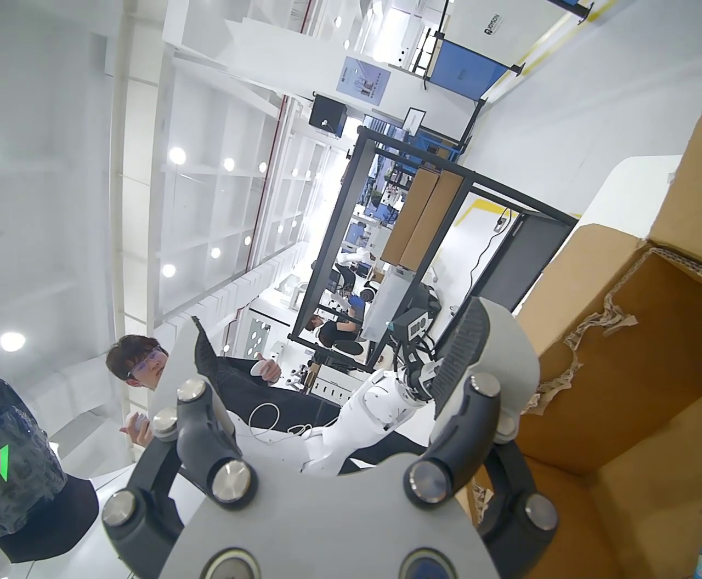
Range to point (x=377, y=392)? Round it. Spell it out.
Fifty-two centimetres.
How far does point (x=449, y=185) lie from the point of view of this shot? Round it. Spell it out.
Seventy-four centimetres.
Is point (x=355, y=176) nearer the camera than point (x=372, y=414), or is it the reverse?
Point (x=372, y=414).
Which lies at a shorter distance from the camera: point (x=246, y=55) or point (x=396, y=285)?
Point (x=396, y=285).
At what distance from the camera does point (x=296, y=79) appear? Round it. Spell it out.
Three hundred forty-two centimetres.
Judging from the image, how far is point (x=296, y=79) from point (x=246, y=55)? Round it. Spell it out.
Seventy-eight centimetres.
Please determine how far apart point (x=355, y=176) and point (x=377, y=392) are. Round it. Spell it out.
Sixty-two centimetres.
